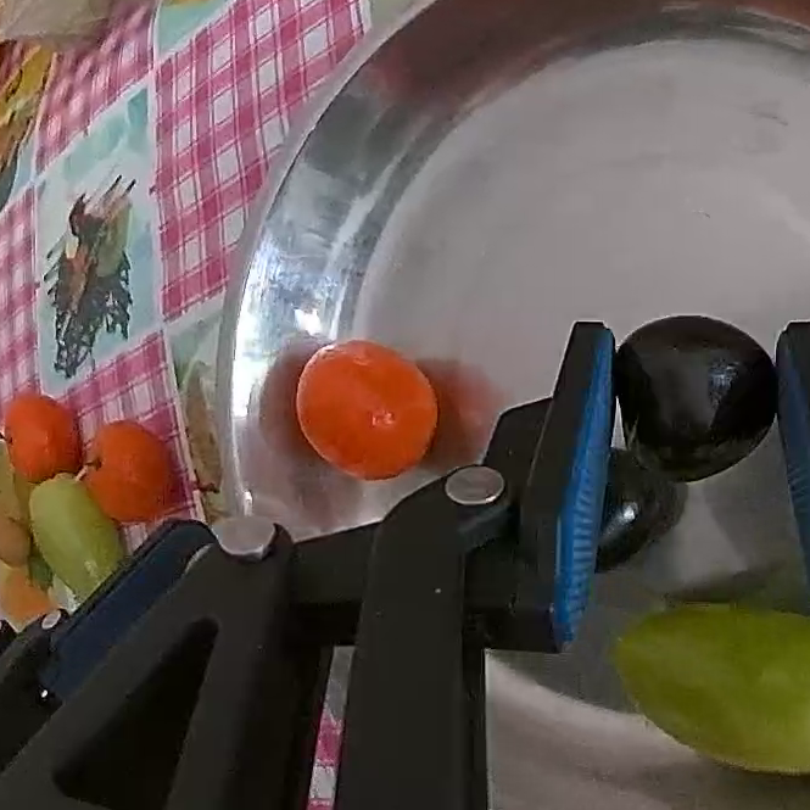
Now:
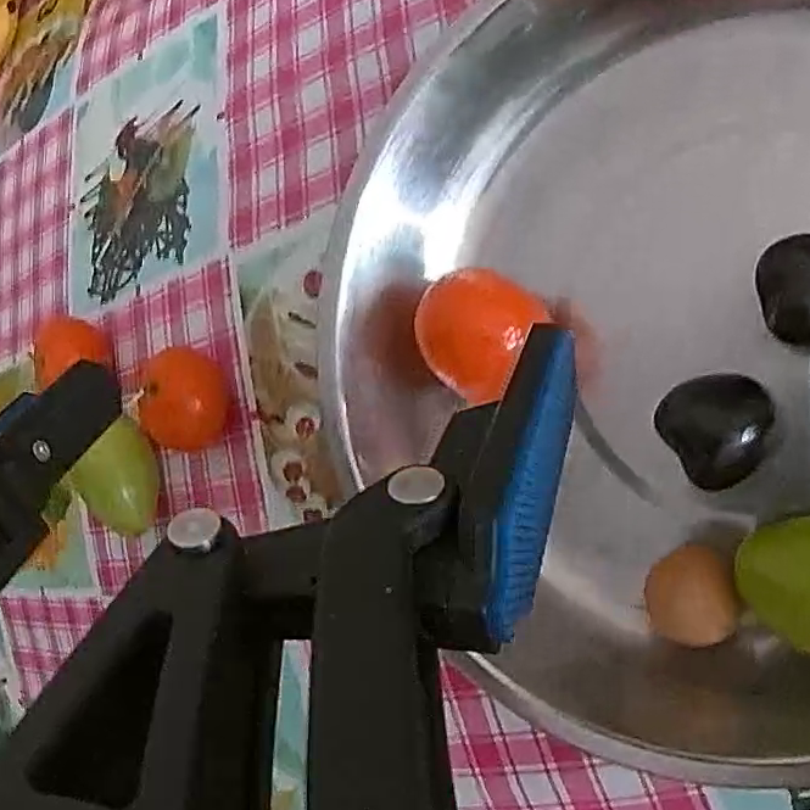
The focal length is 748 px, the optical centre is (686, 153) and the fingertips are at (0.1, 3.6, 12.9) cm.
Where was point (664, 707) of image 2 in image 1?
[579, 795]
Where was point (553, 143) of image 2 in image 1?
[430, 199]
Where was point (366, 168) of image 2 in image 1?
[253, 241]
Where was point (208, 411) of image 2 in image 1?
[145, 484]
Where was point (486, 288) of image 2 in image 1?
[359, 360]
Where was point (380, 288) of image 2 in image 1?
[271, 364]
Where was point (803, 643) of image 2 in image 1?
[699, 746]
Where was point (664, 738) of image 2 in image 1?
out of view
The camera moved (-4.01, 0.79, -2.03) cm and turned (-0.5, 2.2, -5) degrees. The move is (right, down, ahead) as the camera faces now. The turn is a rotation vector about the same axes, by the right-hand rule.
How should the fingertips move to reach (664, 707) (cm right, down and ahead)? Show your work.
Same point in image 1: (579, 795)
Lens distortion: too large to triangulate
Depth by eye ≈ 14.2 cm
Right of the camera ≈ -0.5 cm
Down from the camera ≈ 13.2 cm
From the fingertips = (right, down, depth) - fingertips = (-0.5, 13.2, 14.2) - (0.1, 3.6, 12.9) = (-0.6, 9.6, 1.3) cm
Between the fingers? no
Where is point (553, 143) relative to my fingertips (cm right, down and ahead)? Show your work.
Same point in image 1: (430, 199)
Lens distortion: small
Without the rotation = (430, 199) rotated by (0.5, -2.2, 5) degrees = (395, 169)
Shift in x = 395 - 553 = -158 px
Pixels from centre = 395 - 686 = -291 px
Depth = (focal length × move right - pixels from centre × move ahead) / shift = (748 × (-4.01) - (-291) × (-2.03)) / (-158) = (-2999.48 - 590.73) / (-158) = -3590.21 / (-158) = 22.7 cm
Right of the camera = (x - centre x) × depth / focal length = (553 - 686) × 22.7 / 748 = -4.0 cm
Down from the camera = (y - centre y) × depth / focal length = (143 - 153) × 22.7 / 748 = -0.3 cm
From the fingertips = (right, down, depth) - fingertips = (-4.0, -0.3, 22.7) - (0.1, 3.6, 12.9) = (-4.1, -3.9, 9.8) cm
Between the fingers? no
